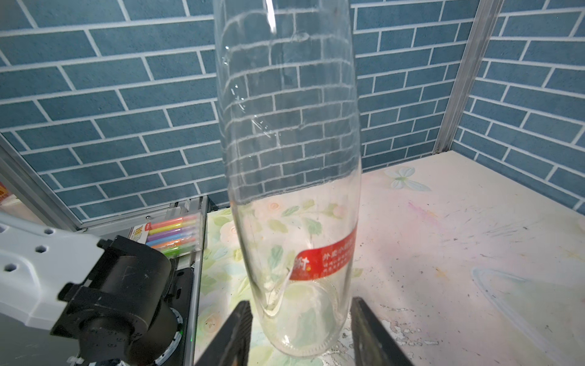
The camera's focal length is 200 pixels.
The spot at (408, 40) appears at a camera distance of 48.5 centimetres.
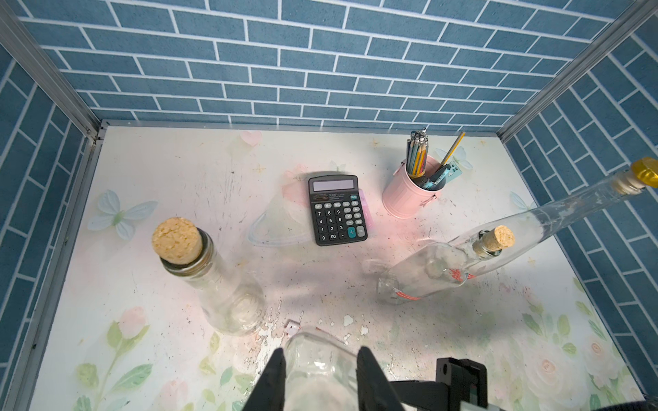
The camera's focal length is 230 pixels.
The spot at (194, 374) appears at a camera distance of 37.0 centimetres.
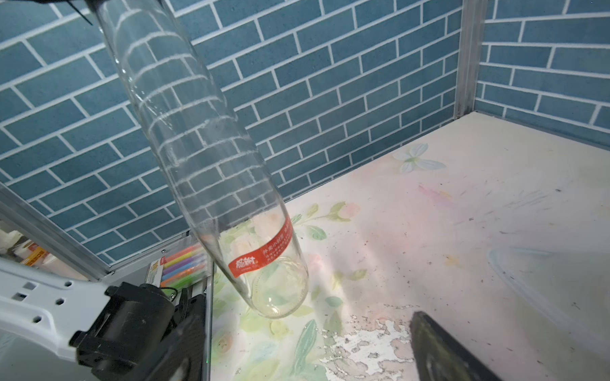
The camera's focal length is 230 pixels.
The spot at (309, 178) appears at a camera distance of 62.0 centimetres.
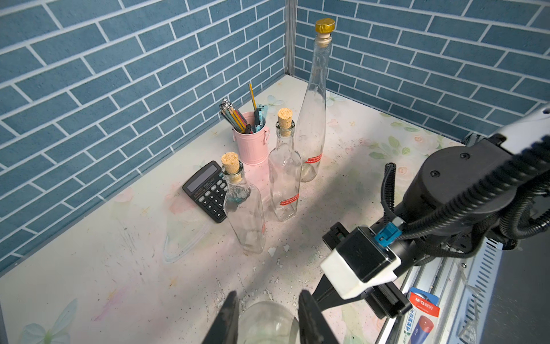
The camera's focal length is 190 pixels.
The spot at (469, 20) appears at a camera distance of 48.3 centimetres.
